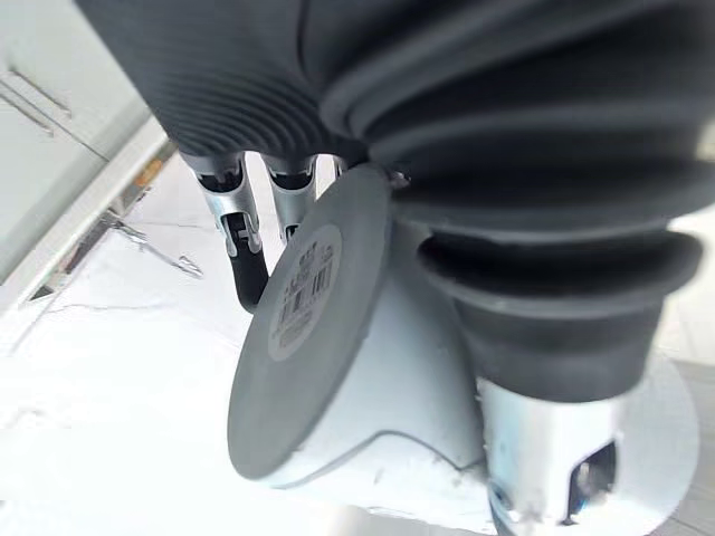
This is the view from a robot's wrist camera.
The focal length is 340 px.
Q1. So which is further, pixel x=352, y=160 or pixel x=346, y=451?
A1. pixel x=352, y=160

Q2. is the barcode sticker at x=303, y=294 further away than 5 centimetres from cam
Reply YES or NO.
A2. YES

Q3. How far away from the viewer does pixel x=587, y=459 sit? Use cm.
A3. 6.7

